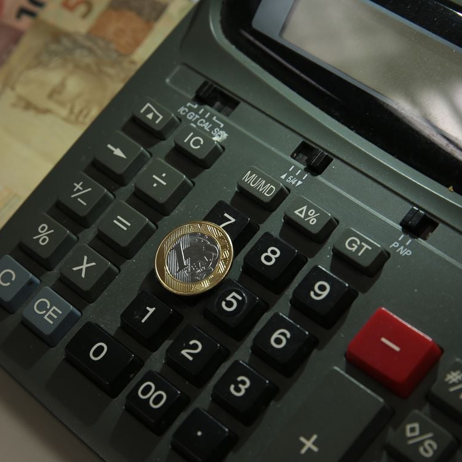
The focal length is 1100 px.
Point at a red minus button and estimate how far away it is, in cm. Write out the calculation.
Location: (393, 352)
Endpoints: (357, 334), (428, 370)
Span in pixels = √((428 - 357)² + (370 - 334)²) = 80 px
Physical span ≈ 2.4 cm
Distance from the camera = focal length · physical span / span in pixels = 1100 · 2.4 / 80 = 33.0 cm
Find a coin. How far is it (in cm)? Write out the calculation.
Location: (194, 258)
Endpoints: (160, 281), (227, 234)
Span in pixels = √((227 - 160)² + (281 - 234)²) = 82 px
Physical span ≈ 2.7 cm
Distance from the camera = focal length · physical span / span in pixels = 1100 · 2.7 / 82 = 36.2 cm
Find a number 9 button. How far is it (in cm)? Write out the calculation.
Location: (322, 297)
Endpoints: (296, 287), (349, 306)
Span in pixels = √((349 - 296)² + (306 - 287)²) = 56 px
Physical span ≈ 1.7 cm
Distance from the camera = focal length · physical span / span in pixels = 1100 · 1.7 / 56 = 33.4 cm
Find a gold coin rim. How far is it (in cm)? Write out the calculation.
Location: (218, 269)
Endpoints: (160, 283), (227, 234)
Span in pixels = √((227 - 160)² + (283 - 234)²) = 83 px
Physical span ≈ 2.7 cm
Distance from the camera = focal length · physical span / span in pixels = 1100 · 2.7 / 83 = 35.8 cm
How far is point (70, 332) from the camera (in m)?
0.363
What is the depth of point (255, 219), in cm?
36.3
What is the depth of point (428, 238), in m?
0.350
